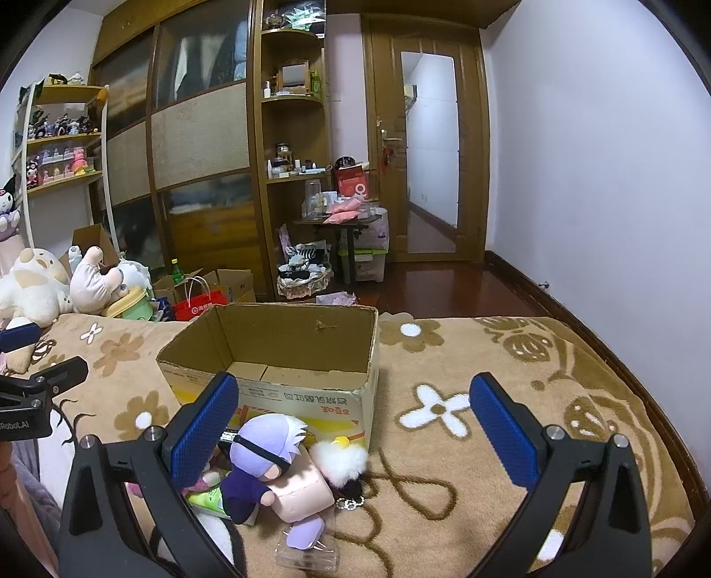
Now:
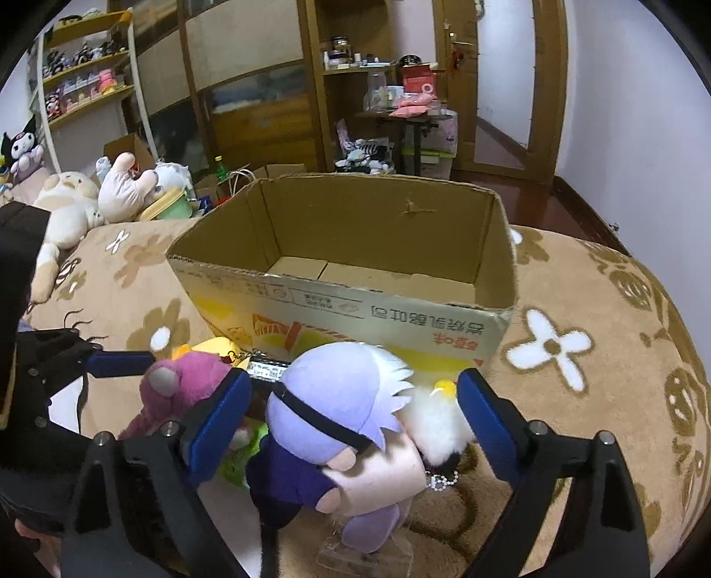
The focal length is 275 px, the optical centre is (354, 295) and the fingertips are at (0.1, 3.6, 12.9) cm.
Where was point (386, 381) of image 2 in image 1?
[292, 429]
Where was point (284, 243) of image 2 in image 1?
[235, 352]
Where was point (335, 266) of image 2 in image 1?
[273, 369]
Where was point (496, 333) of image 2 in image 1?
[355, 403]
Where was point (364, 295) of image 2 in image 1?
[279, 387]
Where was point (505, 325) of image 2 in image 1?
[359, 398]
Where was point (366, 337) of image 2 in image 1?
[285, 411]
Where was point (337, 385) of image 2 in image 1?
[266, 432]
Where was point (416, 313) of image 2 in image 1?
[308, 395]
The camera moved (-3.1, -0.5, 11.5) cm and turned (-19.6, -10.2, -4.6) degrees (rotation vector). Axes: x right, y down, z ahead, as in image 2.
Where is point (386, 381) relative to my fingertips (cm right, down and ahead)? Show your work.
In image 1: (292, 429)
Lens distortion: too large to triangulate
Estimated depth ≈ 11.3 cm
Right of the camera ≈ 1.4 cm
Down from the camera ≈ 3.7 cm
From the fingertips = (right, down, depth) - fingertips = (1.4, 3.7, 11.3) - (0.1, 3.6, 12.9) = (1.3, 0.1, -1.6) cm
If I closed now, would that point be between the fingertips? yes
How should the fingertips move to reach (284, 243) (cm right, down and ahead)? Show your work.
In image 1: (235, 352)
Lens distortion: small
With the camera's turn undone = (235, 352) rotated by (19.6, 10.2, 4.6) degrees = (290, 249)
Disparity in x = 290 - 284 = 6 px, too small to triangulate
Estimated depth ≈ 32.4 cm
Right of the camera ≈ -8.6 cm
Down from the camera ≈ -6.3 cm
From the fingertips = (right, down, depth) - fingertips = (-8.6, -6.3, 32.4) - (0.1, 3.6, 12.9) = (-8.7, -9.9, 19.5) cm
If I closed now, would that point be between the fingertips? no
